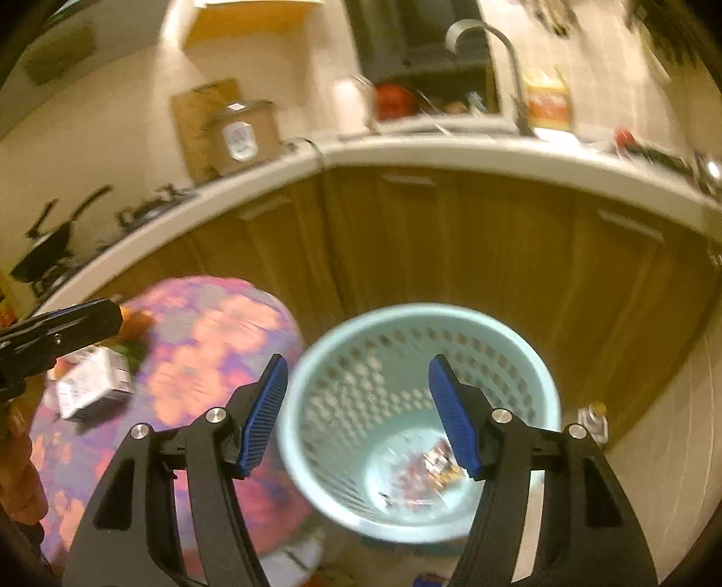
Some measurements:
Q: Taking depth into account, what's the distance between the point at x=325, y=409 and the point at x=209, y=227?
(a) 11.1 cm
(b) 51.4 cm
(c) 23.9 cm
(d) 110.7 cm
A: (b) 51.4 cm
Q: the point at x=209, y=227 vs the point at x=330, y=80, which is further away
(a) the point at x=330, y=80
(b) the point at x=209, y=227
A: (a) the point at x=330, y=80
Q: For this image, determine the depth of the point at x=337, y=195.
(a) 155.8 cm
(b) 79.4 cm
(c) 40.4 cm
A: (b) 79.4 cm
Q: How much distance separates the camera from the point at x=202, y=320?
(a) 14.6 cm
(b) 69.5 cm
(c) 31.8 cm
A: (c) 31.8 cm
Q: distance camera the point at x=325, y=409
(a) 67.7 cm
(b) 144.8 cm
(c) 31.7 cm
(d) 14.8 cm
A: (c) 31.7 cm
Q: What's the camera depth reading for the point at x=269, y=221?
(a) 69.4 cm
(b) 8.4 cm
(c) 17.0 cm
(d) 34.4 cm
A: (a) 69.4 cm
